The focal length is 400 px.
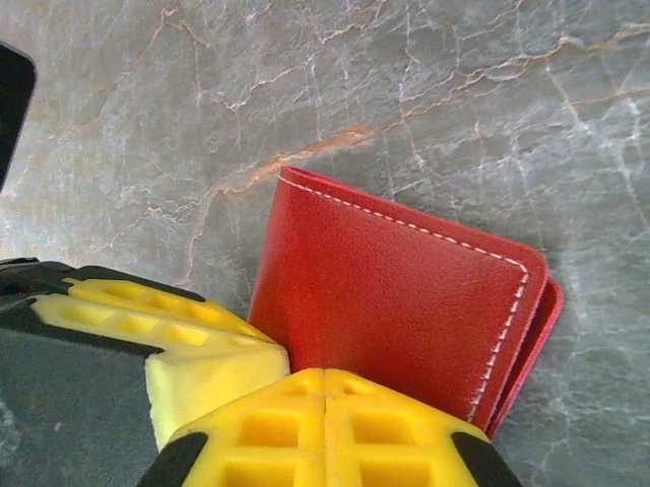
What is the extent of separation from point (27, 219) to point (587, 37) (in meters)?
0.392

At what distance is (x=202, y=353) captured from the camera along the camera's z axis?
0.092m

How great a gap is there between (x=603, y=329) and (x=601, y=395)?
0.51 inches

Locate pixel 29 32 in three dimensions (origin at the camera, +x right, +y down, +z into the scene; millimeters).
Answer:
(-242, -168, 319)

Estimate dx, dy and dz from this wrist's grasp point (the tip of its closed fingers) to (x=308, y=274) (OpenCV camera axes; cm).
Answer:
(-0.6, -2.6, 1.3)

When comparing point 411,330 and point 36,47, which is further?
point 36,47

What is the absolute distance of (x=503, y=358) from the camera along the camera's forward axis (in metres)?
0.075

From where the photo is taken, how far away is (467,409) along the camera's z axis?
7.9 centimetres

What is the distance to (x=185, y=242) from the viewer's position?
0.565ft

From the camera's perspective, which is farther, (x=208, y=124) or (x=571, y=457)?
(x=208, y=124)

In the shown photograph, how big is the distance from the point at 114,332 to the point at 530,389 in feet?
0.305

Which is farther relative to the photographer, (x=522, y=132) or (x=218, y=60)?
(x=218, y=60)

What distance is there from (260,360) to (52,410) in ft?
0.148

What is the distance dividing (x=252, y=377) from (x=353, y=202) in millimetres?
51

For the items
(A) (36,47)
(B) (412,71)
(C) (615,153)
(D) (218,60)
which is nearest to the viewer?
(C) (615,153)

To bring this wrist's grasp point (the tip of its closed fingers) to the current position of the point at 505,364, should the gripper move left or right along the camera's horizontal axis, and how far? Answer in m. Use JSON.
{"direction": "right", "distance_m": 0.033}

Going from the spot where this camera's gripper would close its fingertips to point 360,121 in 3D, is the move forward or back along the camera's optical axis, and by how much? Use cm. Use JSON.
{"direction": "forward", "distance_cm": 2.0}

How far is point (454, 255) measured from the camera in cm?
7.9

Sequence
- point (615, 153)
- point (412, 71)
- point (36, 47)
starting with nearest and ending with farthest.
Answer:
point (615, 153) < point (412, 71) < point (36, 47)

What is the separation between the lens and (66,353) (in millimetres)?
80

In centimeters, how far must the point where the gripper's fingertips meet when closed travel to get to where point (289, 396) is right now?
1.9

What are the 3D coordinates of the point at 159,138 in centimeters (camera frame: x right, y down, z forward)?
(-8.0, -4.8, 18.6)

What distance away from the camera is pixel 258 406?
0.072 m

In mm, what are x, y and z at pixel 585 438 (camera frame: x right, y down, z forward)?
(51, 40, 79)

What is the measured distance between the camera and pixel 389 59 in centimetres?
10.7

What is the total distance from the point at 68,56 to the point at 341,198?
0.269 meters

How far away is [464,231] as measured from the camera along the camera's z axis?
0.078m
